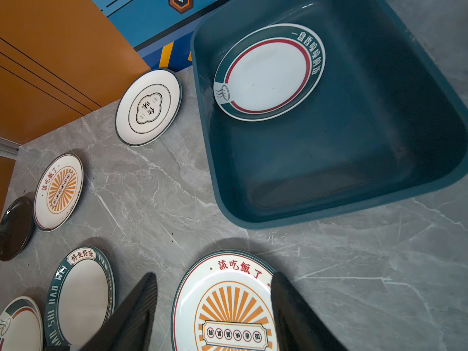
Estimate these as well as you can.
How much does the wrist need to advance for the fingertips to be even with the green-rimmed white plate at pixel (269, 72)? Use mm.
307 millimetres.
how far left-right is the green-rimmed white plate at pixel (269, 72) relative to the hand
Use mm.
Right 92 millimetres.
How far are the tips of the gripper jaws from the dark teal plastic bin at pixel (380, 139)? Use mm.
277 millimetres.
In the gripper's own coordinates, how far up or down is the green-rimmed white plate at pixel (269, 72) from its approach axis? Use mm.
Up 79 millimetres.
